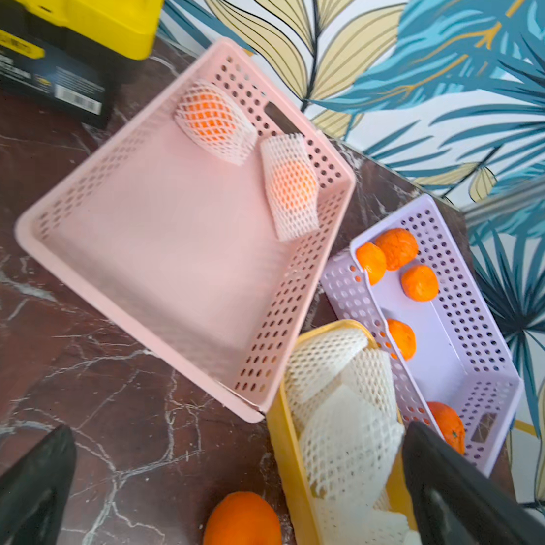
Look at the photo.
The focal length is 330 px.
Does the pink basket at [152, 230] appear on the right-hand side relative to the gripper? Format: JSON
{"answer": false}
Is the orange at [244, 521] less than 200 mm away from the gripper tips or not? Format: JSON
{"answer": false}
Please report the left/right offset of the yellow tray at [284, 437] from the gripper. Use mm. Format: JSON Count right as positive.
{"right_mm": 48}
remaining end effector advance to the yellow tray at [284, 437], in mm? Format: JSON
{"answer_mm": 162}
